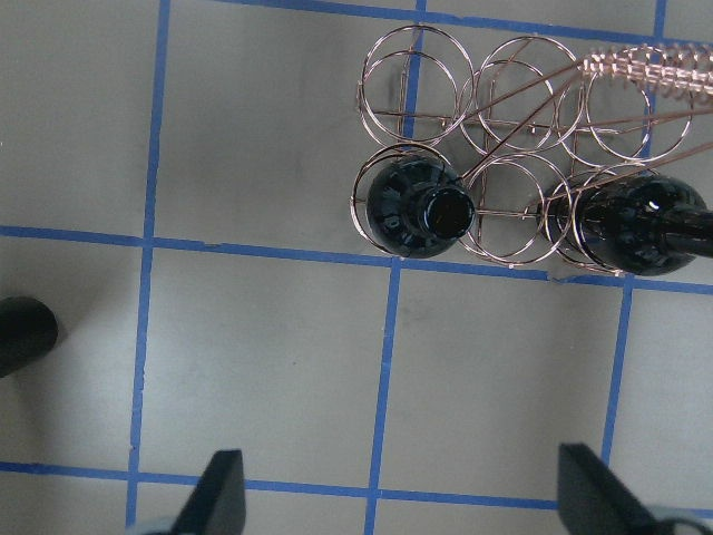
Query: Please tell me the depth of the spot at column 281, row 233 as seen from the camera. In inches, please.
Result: 19.9 inches
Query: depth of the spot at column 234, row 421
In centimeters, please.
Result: 51.8 centimeters
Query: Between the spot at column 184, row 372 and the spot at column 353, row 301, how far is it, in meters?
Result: 0.183 meters
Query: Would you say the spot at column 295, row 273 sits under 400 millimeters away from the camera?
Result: No
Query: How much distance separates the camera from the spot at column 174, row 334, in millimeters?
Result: 510 millimeters
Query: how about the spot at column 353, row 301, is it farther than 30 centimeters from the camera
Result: Yes
